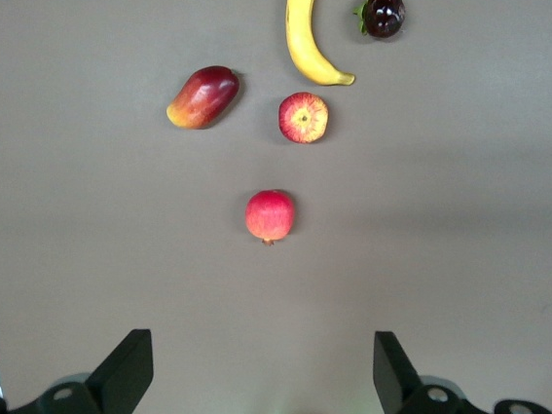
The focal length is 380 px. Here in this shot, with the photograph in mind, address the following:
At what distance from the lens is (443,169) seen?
1.909 feet

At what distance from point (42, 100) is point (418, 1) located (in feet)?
2.02

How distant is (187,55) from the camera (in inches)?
23.29

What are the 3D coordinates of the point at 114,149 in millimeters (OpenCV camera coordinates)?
(-273, -97, 643)

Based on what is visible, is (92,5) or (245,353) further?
(245,353)

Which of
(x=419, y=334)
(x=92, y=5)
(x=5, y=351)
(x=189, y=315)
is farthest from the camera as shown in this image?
(x=5, y=351)

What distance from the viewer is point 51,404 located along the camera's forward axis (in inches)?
3.98

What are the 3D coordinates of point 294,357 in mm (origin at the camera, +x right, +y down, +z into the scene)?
(34, 278, 692)

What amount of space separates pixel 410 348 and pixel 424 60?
47.9 cm

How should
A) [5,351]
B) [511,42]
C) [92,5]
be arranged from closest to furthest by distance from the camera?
1. [511,42]
2. [92,5]
3. [5,351]

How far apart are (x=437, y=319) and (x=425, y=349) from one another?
0.203ft

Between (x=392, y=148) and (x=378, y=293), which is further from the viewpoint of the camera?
(x=378, y=293)

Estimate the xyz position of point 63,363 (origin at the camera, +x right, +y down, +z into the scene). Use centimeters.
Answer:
(-42.6, 31.5, 76.3)

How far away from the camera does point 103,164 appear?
65.1 centimetres

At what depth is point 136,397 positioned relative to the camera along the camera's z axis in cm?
13.6

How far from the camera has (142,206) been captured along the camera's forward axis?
661 mm

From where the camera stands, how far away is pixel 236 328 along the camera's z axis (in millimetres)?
693

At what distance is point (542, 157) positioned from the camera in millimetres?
558

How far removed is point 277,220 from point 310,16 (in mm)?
299

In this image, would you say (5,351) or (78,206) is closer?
(78,206)

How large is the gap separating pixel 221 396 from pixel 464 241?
1.757 feet

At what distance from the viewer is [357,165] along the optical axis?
597 mm

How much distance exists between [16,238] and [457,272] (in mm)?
790
